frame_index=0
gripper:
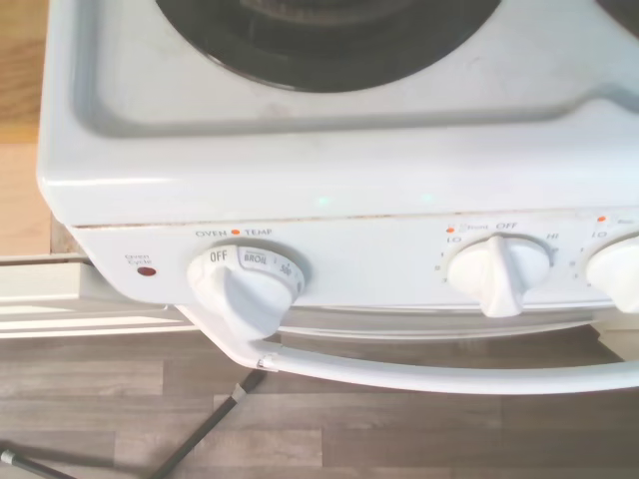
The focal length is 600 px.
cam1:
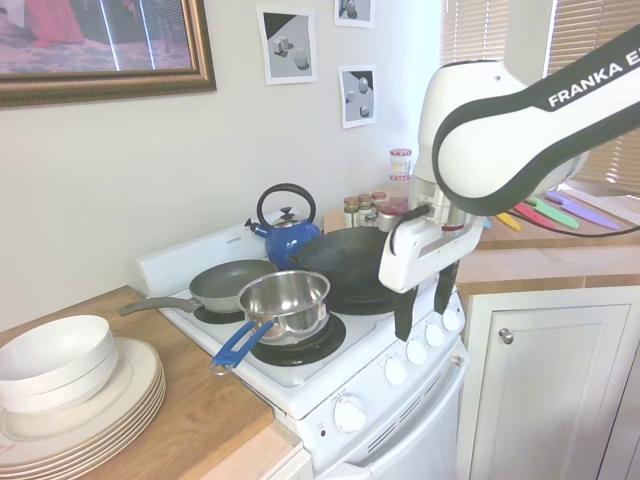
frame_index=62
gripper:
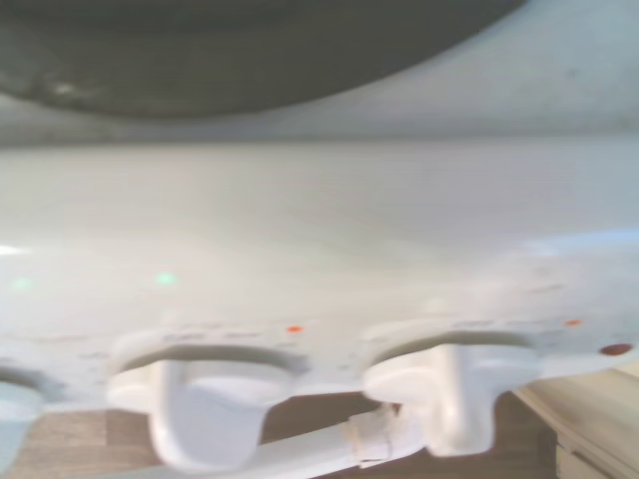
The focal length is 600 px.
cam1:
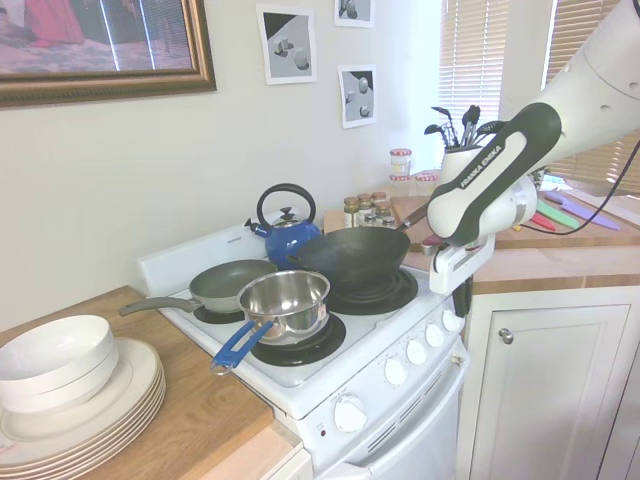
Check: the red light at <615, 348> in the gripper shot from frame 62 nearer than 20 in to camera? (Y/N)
Y

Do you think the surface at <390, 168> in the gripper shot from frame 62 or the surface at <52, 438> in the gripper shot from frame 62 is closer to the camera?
surface at <390, 168> in the gripper shot from frame 62

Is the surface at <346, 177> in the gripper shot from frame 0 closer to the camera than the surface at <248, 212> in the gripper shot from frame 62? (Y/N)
N

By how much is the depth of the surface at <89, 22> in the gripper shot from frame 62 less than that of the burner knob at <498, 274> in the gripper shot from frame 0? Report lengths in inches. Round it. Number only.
7

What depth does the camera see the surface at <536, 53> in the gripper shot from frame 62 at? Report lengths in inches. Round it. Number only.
5

